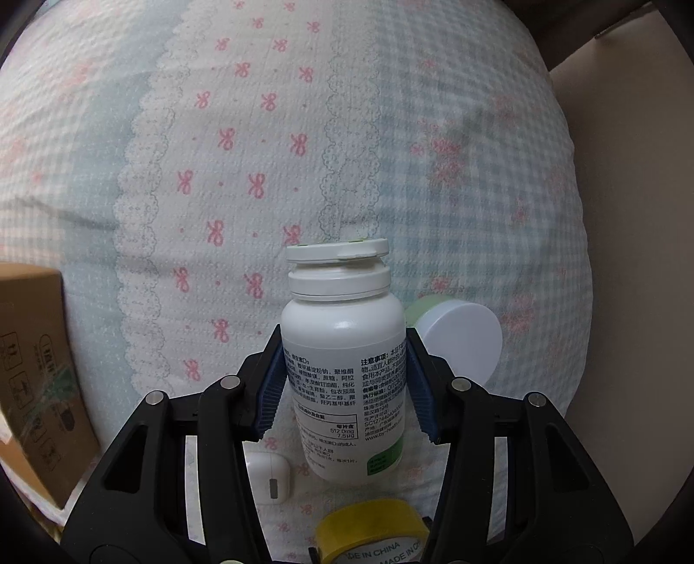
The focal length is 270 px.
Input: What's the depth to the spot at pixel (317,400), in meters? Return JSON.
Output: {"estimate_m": 0.086}
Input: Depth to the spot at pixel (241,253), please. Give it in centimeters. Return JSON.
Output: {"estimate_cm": 15.1}
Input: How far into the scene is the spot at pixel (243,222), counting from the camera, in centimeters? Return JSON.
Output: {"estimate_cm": 15.1}
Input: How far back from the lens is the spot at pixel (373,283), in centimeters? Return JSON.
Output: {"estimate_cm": 9.0}
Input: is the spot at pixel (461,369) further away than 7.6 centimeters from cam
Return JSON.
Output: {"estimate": true}
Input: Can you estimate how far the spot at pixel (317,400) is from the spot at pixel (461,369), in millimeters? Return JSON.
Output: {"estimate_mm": 103}
